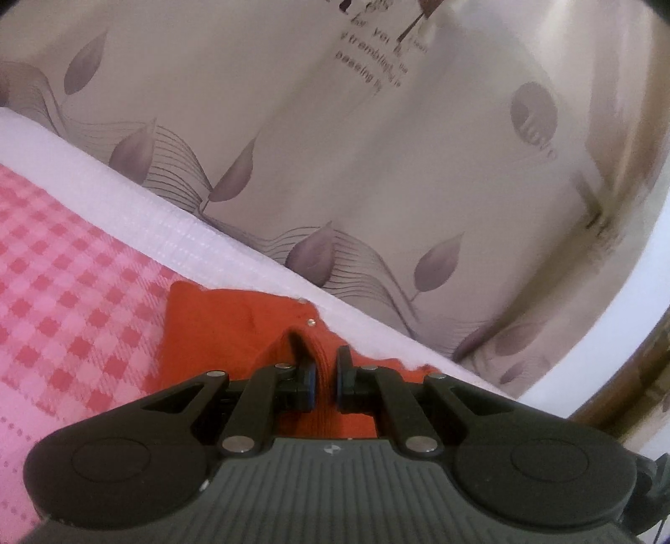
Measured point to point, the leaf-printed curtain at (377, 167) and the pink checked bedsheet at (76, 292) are 29.1 cm apart.
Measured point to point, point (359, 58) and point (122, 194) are 26.7 cm apart.
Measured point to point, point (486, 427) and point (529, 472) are 1.8 cm apart.
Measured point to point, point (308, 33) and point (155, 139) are 19.3 cm apart.
